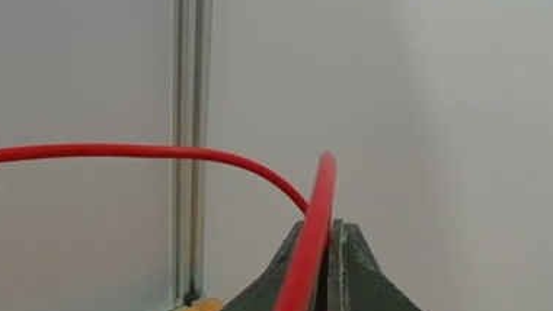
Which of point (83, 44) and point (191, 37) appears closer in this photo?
point (83, 44)

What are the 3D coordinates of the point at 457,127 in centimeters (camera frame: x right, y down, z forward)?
(13.7, -2.1, 46.4)

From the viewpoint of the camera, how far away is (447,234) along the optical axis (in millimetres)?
494

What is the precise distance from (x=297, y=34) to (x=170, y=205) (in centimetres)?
33.2

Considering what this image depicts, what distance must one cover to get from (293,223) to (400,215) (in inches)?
6.30

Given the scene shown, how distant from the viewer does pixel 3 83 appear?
24.50 inches

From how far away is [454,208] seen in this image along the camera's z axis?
483 millimetres

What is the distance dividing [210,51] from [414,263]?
0.336 m

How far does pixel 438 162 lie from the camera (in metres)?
0.485

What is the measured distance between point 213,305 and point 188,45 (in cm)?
34.8

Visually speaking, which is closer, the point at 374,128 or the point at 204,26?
the point at 374,128

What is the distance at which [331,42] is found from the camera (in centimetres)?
55.2

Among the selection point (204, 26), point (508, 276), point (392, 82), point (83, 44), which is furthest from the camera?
point (204, 26)

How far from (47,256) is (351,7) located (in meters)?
0.456

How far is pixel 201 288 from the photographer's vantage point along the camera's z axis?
2.859ft

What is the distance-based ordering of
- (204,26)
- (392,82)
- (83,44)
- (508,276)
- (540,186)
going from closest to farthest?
(540,186)
(508,276)
(392,82)
(83,44)
(204,26)

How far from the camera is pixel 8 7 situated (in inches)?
23.49

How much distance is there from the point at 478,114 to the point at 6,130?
458 mm

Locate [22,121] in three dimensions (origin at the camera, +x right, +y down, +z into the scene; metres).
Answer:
(-0.253, -0.034, 0.649)

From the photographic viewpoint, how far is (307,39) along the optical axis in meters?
0.575

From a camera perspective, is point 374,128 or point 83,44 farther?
point 83,44

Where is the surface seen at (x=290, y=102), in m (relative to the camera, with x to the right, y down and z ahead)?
(0.015, -0.052, 0.618)

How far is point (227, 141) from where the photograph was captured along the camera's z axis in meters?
0.728
